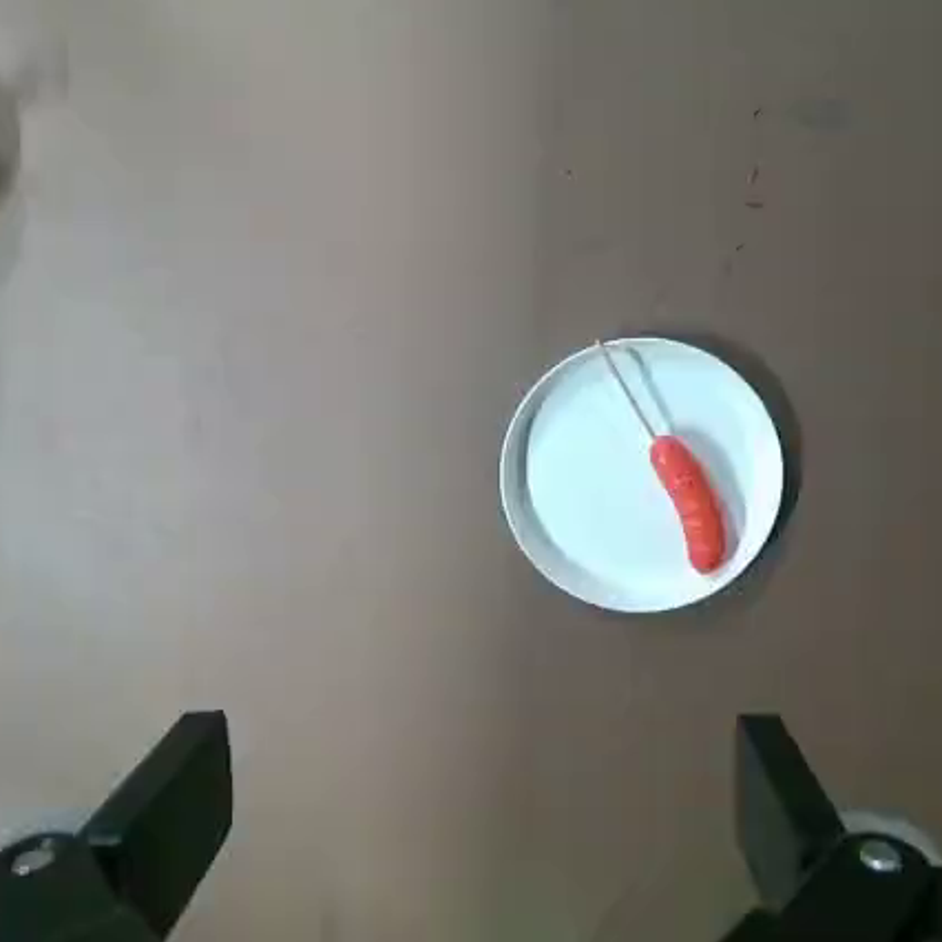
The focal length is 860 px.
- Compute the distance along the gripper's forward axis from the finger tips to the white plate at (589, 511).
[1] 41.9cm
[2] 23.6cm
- 1
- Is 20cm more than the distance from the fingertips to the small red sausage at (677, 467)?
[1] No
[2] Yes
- 1
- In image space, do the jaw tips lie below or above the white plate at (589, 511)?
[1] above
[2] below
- 2
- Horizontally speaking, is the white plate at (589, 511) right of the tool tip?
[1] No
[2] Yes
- 2
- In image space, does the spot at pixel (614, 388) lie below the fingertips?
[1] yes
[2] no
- 2
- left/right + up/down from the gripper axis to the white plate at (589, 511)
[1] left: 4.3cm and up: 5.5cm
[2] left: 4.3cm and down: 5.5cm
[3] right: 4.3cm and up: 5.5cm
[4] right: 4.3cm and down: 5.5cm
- 4
